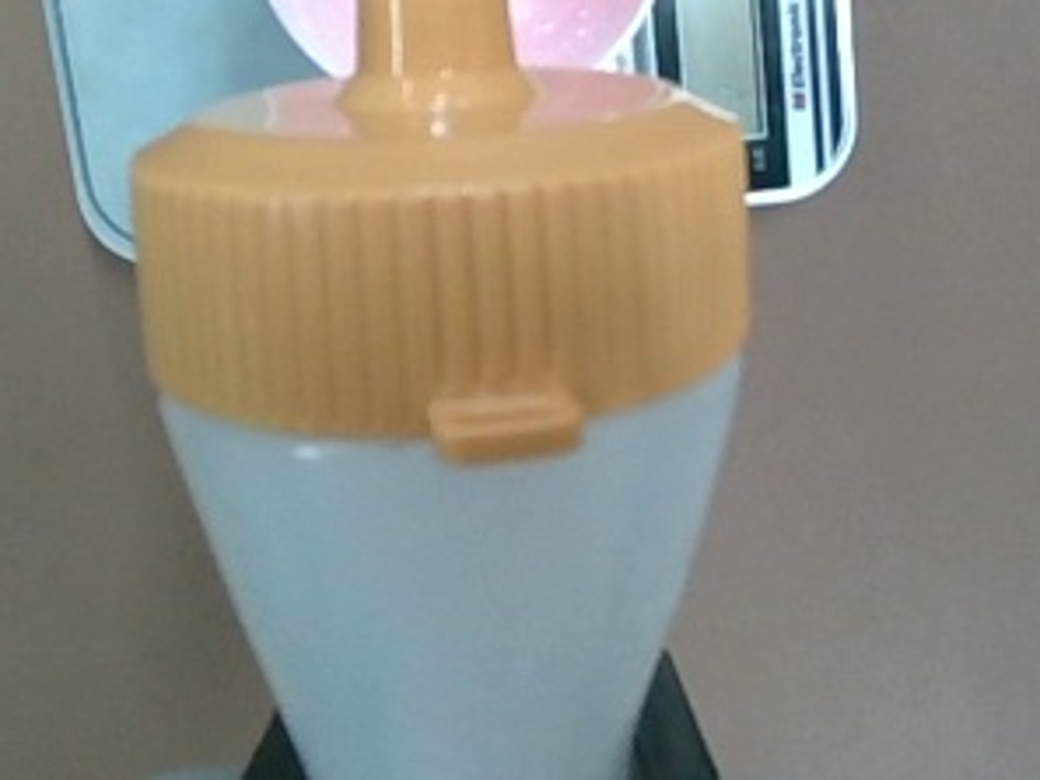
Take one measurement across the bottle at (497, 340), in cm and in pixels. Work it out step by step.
Actual size ~ 5.1 cm
Edges: (148, 349), (743, 334)
Apparent size = sqrt((743 - 148)**2 + (349 - 334)**2) = 595 px
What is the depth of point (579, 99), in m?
0.117
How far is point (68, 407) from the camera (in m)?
0.384
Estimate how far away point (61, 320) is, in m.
0.379
